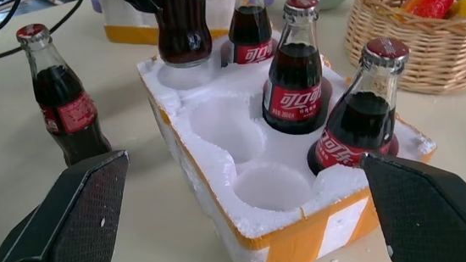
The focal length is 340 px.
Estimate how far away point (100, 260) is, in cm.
7.7
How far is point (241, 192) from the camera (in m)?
0.269
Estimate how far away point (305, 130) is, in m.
0.314
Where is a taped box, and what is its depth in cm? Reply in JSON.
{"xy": [279, 216], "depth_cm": 22.5}
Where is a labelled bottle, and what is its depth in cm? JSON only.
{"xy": [291, 90], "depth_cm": 29.2}
